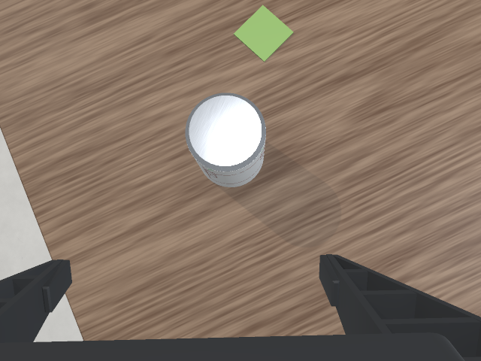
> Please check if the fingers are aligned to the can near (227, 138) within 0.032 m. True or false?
True
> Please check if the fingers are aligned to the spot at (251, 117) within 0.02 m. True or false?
False
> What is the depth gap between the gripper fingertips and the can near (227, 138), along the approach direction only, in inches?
10.9 in
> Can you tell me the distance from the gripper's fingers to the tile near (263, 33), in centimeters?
44.8 cm
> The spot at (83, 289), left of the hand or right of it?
Left
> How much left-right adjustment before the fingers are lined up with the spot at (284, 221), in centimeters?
7.4 cm right
